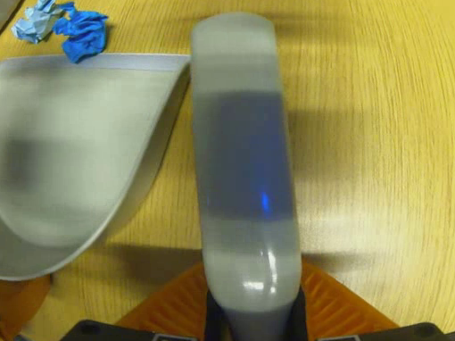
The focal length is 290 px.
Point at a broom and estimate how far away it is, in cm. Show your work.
Pixel: (240, 159)
Endpoints: (203, 244), (298, 234)
Size in the image = √((298 - 203)² + (244 - 234)²) = 96 px
Physical size ≈ 3.4 cm
Depth = focal length · physical size / size in the image = 290 · 3.4 / 96 = 10.3 cm
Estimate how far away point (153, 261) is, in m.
0.141
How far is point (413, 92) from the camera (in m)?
0.150
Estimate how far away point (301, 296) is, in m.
0.096
